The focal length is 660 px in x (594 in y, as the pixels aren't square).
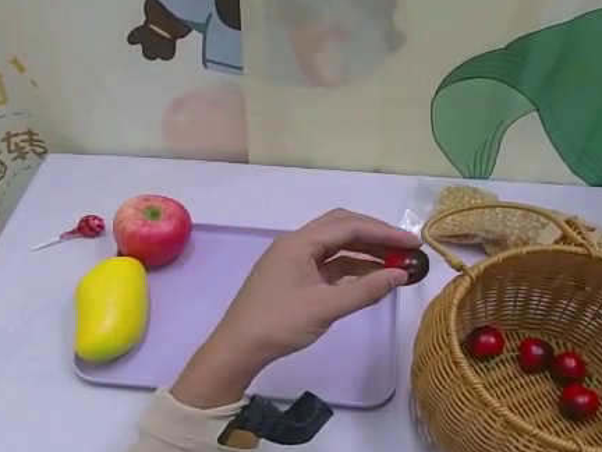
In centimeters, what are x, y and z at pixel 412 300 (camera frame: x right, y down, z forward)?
(11.6, 8.6, 68.0)

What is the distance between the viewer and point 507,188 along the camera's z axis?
0.796 m

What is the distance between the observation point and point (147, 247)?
662mm

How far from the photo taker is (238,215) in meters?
0.754

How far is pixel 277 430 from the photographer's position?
443 mm

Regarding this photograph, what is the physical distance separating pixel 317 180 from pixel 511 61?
0.899 feet

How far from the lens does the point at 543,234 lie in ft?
2.261

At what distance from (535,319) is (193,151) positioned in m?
0.463

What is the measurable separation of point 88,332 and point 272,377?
0.585 ft

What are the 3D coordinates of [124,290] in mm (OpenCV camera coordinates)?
(-167, 68, 628)

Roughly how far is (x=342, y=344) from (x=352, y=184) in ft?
0.787

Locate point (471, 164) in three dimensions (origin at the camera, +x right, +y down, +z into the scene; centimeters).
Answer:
(20.6, -8.3, 78.8)

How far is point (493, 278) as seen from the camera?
2.041 feet

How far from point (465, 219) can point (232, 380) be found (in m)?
0.385

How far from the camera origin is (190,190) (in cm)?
79.2

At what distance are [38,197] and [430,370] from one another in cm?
51.8

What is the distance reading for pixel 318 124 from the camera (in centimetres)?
77.3

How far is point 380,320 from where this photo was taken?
657 mm
